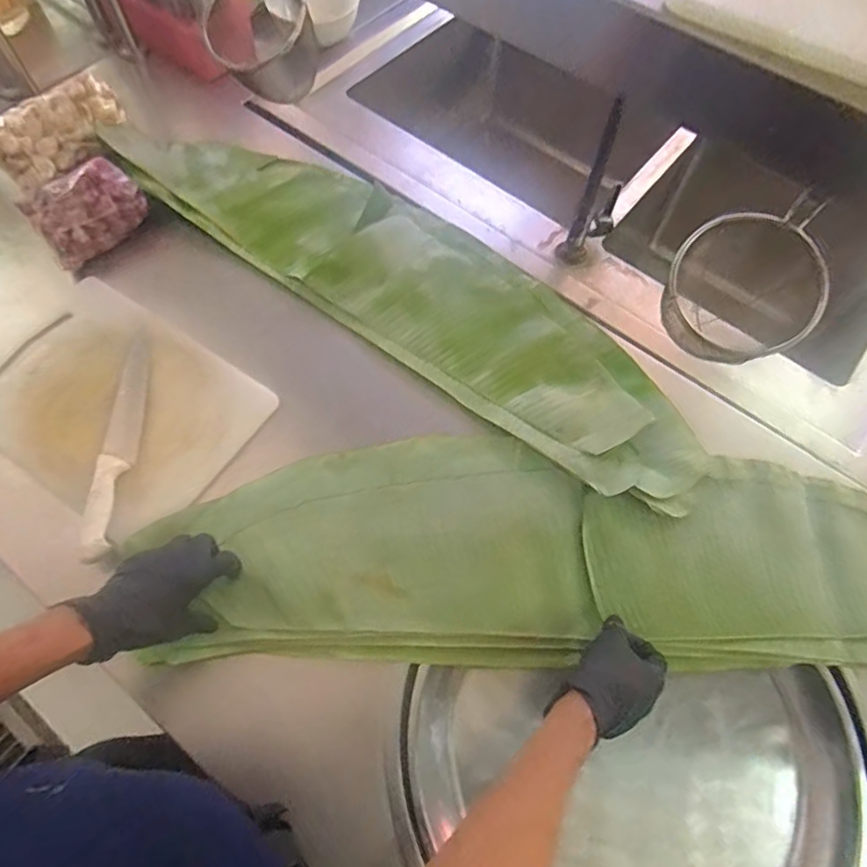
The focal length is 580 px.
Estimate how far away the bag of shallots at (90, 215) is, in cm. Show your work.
Edges: (44, 240), (133, 181)
Physical span ≈ 15.0 cm
Apparent span = √((133 - 44)² + (240 - 181)²) = 107 px
Distance from the camera = focal length · physical span / apparent span = 580 · 15.0 / 107 = 81.3 cm
